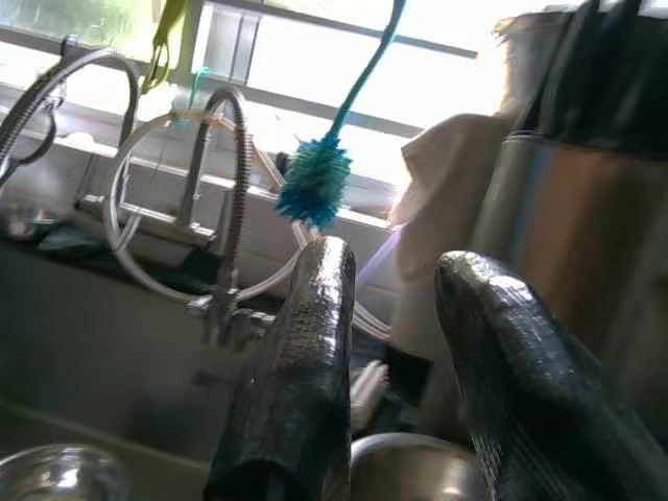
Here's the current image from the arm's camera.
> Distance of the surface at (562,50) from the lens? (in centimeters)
31.2
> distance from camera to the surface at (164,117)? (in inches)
20.5
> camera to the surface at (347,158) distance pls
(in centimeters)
38.1
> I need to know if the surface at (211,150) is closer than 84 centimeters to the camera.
Yes
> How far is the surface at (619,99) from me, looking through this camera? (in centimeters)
27.5
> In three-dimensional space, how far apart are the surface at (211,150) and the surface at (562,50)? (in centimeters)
38.7
